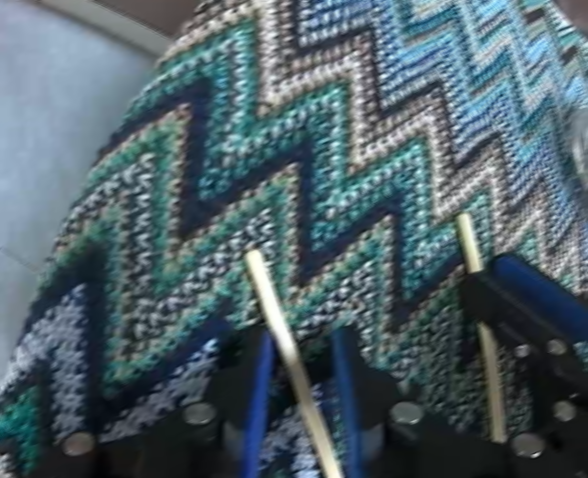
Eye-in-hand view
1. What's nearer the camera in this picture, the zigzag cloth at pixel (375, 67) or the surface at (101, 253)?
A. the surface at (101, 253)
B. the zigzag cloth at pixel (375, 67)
A
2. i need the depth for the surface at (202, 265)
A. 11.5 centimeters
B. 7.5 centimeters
A
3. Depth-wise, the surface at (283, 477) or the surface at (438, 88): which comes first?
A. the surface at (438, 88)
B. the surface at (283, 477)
B
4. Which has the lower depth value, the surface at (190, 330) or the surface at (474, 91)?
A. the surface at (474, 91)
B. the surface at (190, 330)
B
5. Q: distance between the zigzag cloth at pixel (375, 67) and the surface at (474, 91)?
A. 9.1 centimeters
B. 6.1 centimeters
B
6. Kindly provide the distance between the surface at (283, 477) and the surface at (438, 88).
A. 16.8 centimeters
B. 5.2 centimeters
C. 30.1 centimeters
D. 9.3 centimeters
A
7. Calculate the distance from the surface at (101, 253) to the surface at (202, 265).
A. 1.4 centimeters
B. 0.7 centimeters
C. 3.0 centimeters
C
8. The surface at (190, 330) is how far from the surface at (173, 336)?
0.6 centimeters
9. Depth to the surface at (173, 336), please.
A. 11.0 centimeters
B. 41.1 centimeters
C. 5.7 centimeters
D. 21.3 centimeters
A
